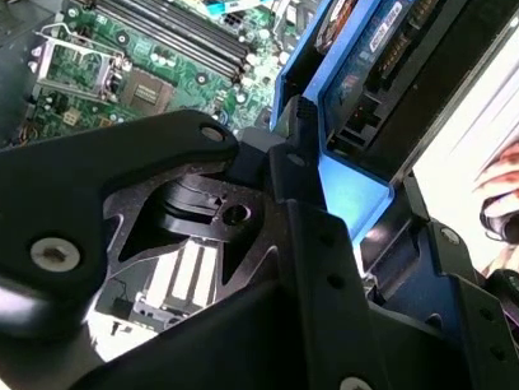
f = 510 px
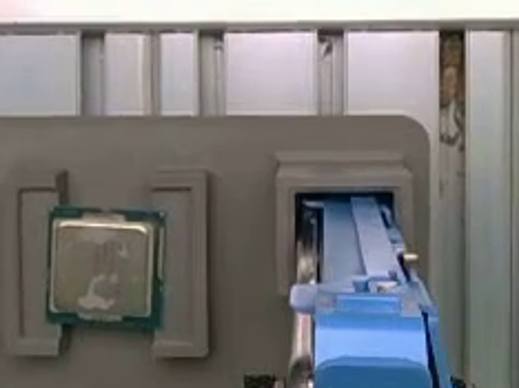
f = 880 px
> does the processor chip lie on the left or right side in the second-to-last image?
left
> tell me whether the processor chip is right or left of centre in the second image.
left
